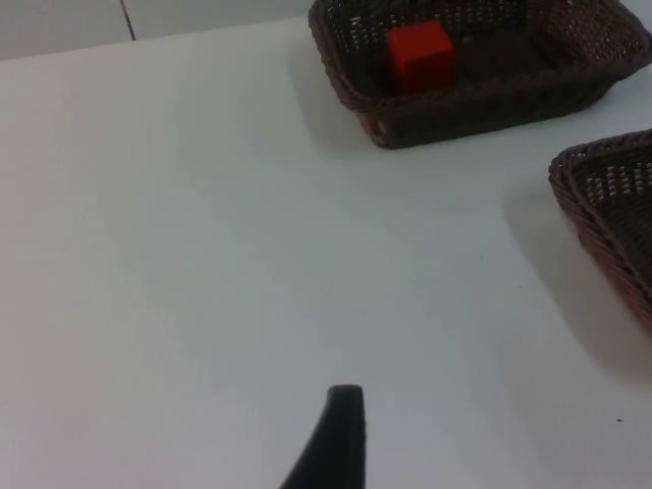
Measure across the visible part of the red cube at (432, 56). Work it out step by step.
Real size ≈ 5.7 cm
Endpoints: (392, 64), (454, 52)
Size in the image = √((454 − 392)² + (64 − 52)²) = 63 px
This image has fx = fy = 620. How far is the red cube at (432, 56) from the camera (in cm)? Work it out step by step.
Depth = focal length × real size ÷ size in the image = 620 × 5.7 ÷ 63 = 56.1 cm
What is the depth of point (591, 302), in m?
0.471
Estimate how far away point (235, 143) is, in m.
0.607
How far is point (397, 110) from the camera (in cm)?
52.0
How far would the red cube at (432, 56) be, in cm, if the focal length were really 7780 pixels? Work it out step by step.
Depth = focal length × real size ÷ size in the image = 7780 × 5.7 ÷ 63 = 703.9 cm
